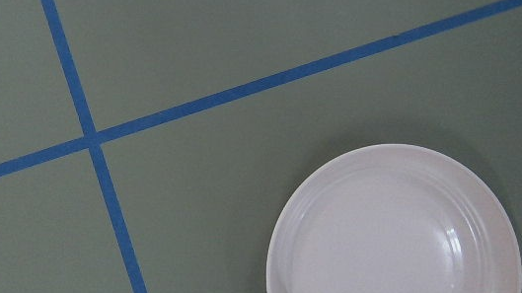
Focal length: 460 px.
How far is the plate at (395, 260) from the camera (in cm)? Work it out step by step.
True size ≈ 19.9 cm
Opposite edges: (268, 252), (518, 252)
Size in pixels = 518 − 268 = 250 px
Depth = focal length × true size / size in pixels = 460 × 19.9 / 250 = 36.6 cm
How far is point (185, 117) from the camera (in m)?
0.377
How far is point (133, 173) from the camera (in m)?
0.372
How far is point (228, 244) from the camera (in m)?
0.372
